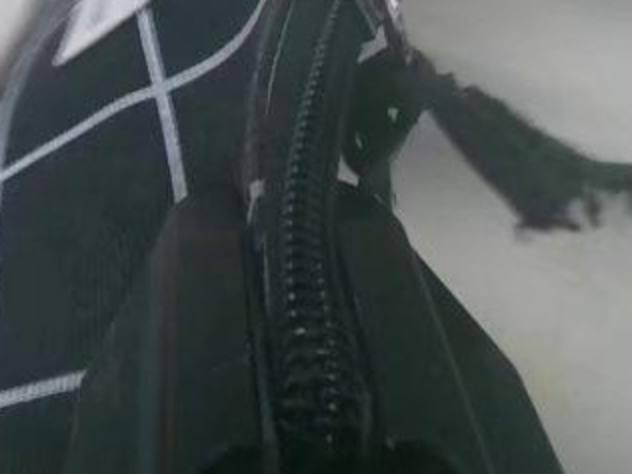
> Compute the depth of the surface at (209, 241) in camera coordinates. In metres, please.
I'd say 0.072 m.
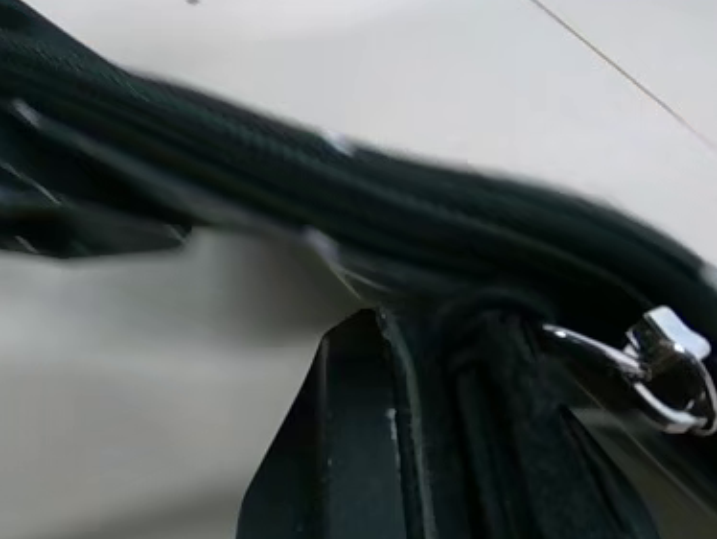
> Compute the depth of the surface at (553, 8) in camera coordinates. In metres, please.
I'd say 0.270 m.
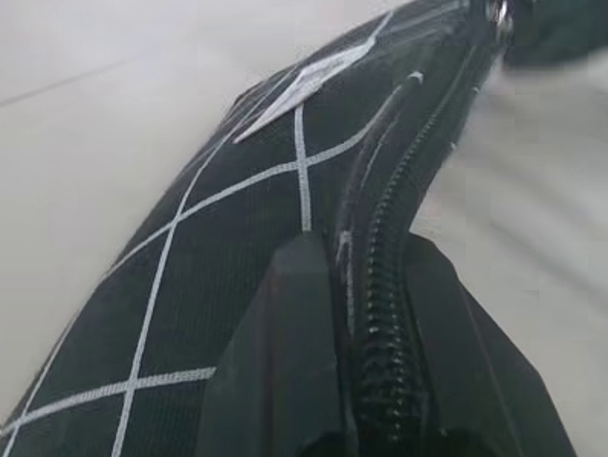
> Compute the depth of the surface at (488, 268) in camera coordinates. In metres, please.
I'd say 0.203 m.
